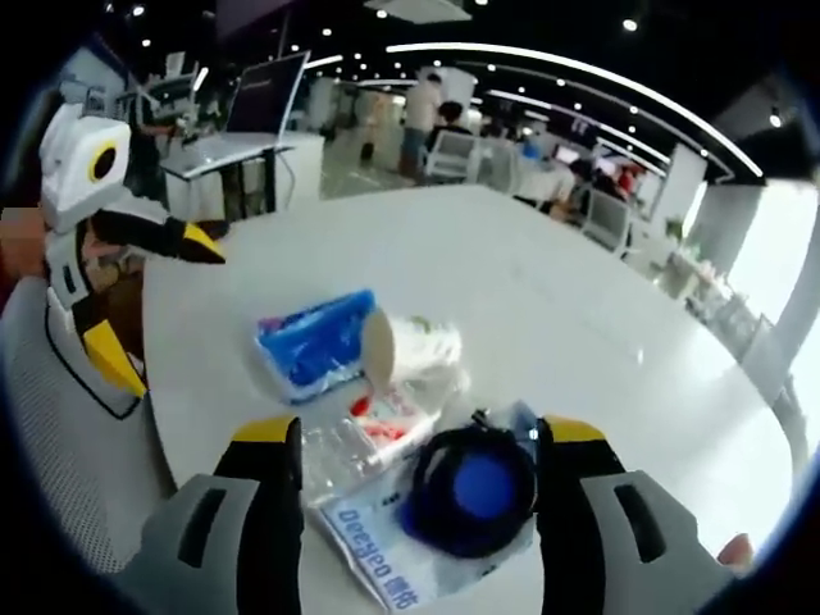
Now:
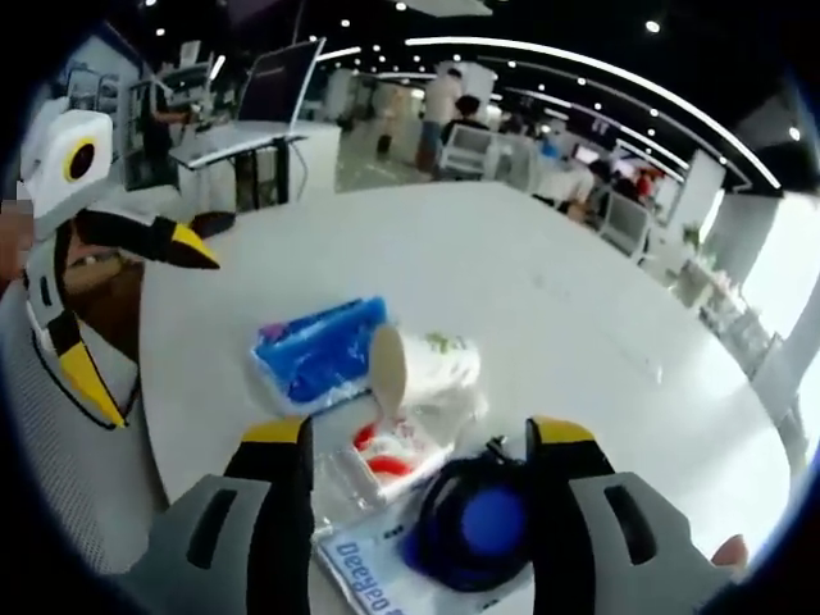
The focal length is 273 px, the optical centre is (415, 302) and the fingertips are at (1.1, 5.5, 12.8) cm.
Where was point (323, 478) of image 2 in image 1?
[322, 450]
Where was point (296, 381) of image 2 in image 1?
[295, 367]
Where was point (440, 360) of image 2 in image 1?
[424, 339]
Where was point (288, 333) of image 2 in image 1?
[287, 324]
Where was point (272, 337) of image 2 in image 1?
[271, 328]
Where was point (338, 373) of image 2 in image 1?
[334, 358]
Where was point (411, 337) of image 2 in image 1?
[398, 319]
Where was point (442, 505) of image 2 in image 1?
[433, 475]
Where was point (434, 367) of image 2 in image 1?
[419, 345]
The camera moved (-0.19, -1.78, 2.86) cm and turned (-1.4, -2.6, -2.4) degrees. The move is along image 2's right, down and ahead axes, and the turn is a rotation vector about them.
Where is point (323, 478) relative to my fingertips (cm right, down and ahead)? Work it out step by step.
In image 1: (322, 450)
Lens distortion: too large to triangulate
Depth by eye ≈ 13.9 cm
Right of the camera ≈ -5.8 cm
Down from the camera ≈ 11.2 cm
From the fingertips = (right, down, depth) - fingertips = (-5.8, 11.2, 13.9) - (1.1, 5.5, 12.8) = (-6.9, 5.7, 1.1) cm
Would the fingertips close on that exact spot? no
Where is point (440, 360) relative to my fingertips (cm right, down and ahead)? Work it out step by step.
In image 1: (424, 339)
Lens distortion: small
With the camera's turn undone = (424, 339) rotated by (1.4, 2.6, 2.4) degrees = (435, 333)
Shift in y = 333 - 360 = -27 px
Pixels from centre = 333 - 302 = 31 px
Depth = (focal length · move down - pixels from centre · move ahead) / shift = (273 · (-1.78) - 31 · 2.86) / (-27) = (-485.94 - 88.66) / (-27) = -574.6 / (-27) = 21.3 cm
Right of the camera = (x - centre x) · depth / focal length = (440 - 415) · 21.3 / 273 = 2.0 cm
Down from the camera = (y - centre y) · depth / focal length = (360 - 302) · 21.3 / 273 = 4.5 cm
From the fingertips = (right, down, depth) - fingertips = (2.0, 4.5, 21.3) - (1.1, 5.5, 12.8) = (0.9, -1.0, 8.5) cm
Would the fingertips close on that exact spot? no
